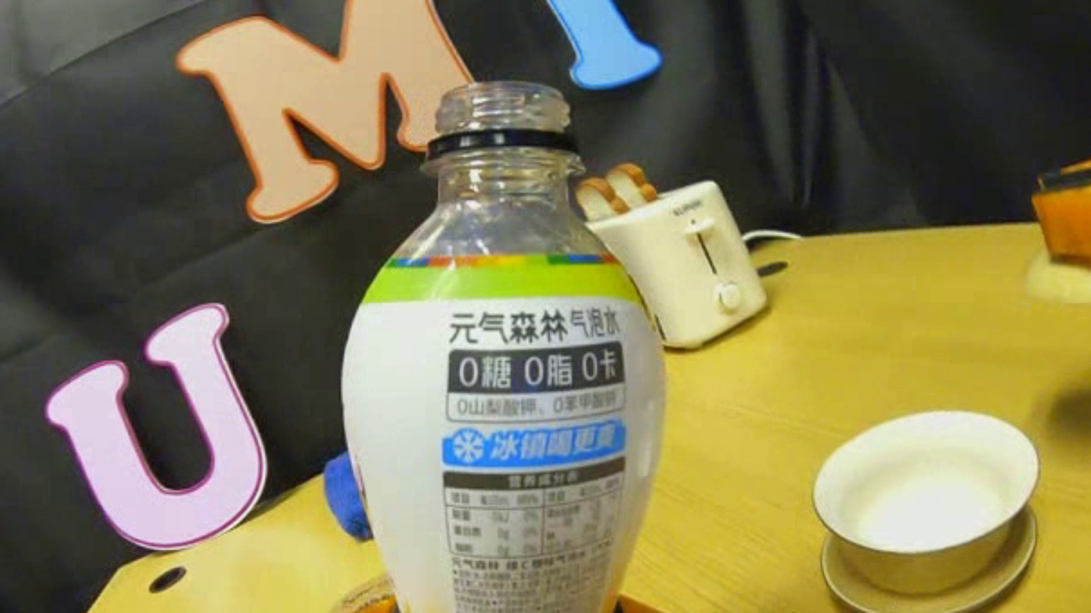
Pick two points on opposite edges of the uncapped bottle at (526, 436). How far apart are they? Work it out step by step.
Real size ≈ 5.1 cm
Endpoints: (345, 436), (660, 436)
Size in the image = 660 - 345 = 315 px
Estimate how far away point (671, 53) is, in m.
0.816
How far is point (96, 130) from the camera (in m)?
0.549
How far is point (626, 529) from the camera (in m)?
0.094
